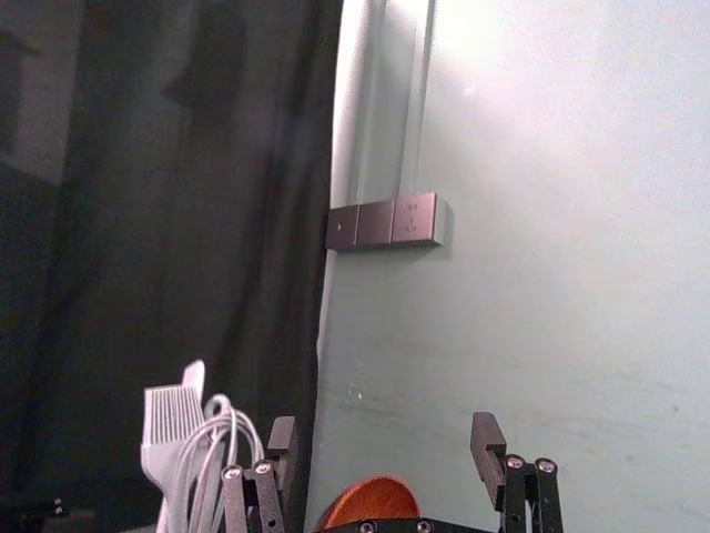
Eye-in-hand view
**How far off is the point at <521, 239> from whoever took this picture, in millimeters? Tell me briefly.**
Along the camera's viewing axis, the point at <521, 239> is 694 millimeters out.

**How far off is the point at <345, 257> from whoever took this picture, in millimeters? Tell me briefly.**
Along the camera's viewing axis, the point at <345, 257> is 935 millimeters out.

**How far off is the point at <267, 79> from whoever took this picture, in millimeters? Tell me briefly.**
Along the camera's viewing axis, the point at <267, 79> is 898 millimeters out.

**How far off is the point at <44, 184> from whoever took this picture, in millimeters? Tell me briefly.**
Along the camera's viewing axis, the point at <44, 184> is 655 millimeters out.

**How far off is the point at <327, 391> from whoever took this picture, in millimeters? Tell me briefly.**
Along the camera's viewing axis, the point at <327, 391> is 904 millimeters out.

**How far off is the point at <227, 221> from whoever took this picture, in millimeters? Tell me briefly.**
Along the camera's viewing axis, the point at <227, 221> is 836 millimeters out.

